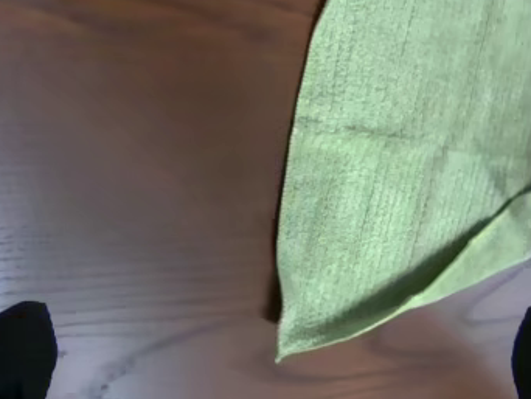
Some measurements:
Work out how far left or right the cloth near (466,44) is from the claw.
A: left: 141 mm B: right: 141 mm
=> B
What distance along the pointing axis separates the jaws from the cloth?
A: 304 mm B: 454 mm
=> A
